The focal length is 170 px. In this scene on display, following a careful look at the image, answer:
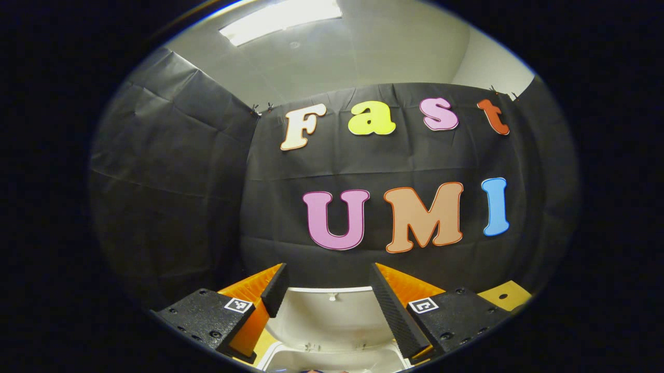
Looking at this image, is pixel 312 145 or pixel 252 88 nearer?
pixel 312 145

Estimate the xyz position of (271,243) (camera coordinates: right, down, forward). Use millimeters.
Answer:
(-325, 341, 796)

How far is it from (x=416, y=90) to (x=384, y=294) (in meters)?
0.942

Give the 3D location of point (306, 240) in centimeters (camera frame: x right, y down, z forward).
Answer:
(-12.0, 27.8, 72.8)

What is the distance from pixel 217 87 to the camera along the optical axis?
1.739ft

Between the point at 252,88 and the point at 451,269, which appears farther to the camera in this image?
the point at 252,88

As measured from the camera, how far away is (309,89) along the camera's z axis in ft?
4.830

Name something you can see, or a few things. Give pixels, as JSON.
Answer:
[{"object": "raised lid", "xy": [326, 311]}]

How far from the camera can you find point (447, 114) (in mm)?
559

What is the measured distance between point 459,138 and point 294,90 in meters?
1.685

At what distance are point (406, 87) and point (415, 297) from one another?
0.959 m

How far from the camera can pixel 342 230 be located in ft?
2.227

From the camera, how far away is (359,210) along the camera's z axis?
659mm

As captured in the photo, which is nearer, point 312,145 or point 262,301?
point 262,301

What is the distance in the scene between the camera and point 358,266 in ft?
2.070

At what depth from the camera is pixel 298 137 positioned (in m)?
0.816

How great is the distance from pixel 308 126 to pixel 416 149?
55.0cm

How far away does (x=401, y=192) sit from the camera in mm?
607
